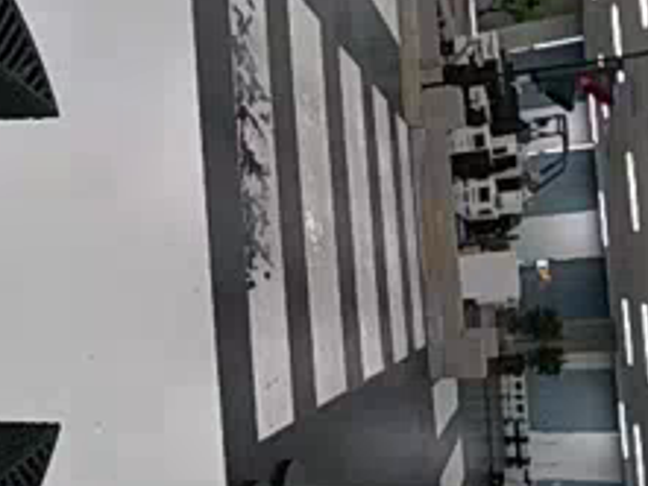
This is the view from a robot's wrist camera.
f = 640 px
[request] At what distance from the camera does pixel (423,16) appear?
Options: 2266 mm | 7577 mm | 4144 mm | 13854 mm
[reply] 7577 mm
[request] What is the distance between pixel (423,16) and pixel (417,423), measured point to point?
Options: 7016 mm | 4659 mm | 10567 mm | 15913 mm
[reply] 4659 mm
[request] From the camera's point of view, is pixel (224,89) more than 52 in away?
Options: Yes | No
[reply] Yes
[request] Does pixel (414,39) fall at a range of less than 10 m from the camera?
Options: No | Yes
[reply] Yes
